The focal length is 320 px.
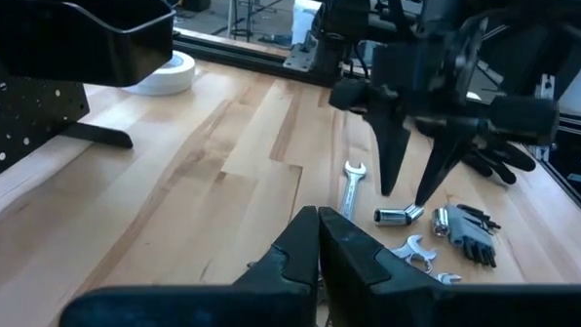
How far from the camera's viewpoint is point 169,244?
25.6cm

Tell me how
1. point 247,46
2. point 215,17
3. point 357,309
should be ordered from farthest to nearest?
point 215,17
point 247,46
point 357,309

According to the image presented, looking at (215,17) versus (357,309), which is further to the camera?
(215,17)

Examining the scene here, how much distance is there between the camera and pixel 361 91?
1.003ft

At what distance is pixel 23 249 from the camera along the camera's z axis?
0.23 m

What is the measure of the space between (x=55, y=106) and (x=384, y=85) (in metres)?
0.31

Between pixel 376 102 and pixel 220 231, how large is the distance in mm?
184

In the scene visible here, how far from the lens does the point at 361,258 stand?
69mm

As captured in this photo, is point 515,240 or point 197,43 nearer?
point 515,240

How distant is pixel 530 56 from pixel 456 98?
414mm

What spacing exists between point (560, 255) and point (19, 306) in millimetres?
470

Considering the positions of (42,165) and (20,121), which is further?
(42,165)

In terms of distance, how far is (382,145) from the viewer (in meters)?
0.29

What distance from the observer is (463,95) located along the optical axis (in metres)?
0.26

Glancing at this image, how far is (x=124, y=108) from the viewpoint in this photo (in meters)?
0.42

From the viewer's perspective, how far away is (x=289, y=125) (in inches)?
18.10

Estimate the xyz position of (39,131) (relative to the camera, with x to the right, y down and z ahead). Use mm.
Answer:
(-231, -30, 287)

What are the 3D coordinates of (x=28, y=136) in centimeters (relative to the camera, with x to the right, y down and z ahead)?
(-23.2, -2.4, 27.6)

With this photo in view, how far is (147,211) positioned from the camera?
0.28 m

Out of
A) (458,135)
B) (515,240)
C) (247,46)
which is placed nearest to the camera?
(458,135)

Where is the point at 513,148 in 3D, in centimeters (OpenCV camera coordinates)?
(30.3, -2.0, 42.6)

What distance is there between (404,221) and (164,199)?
236mm

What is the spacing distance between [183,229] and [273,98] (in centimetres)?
31.2
